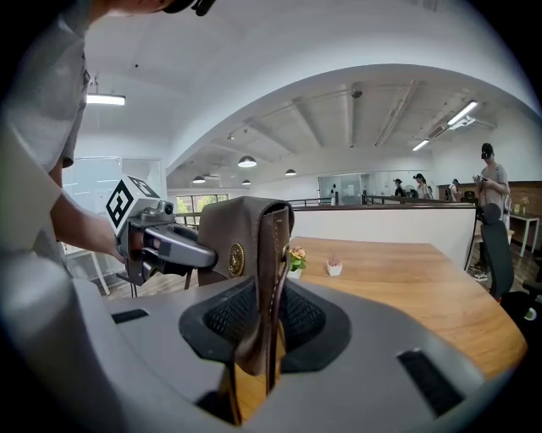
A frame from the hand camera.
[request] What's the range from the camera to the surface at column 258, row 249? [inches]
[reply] The surface at column 258, row 249 sits about 4.2 in away.
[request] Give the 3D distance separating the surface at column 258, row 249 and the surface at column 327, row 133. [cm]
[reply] Roughly 560.2 cm in a straight line.
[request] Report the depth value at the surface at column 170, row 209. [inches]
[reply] It's about 7.8 in away.
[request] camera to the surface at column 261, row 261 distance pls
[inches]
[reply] About 4.1 in.
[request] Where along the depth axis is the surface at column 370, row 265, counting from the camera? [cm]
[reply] Close to 48.3 cm.
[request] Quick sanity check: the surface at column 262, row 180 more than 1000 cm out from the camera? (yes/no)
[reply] no
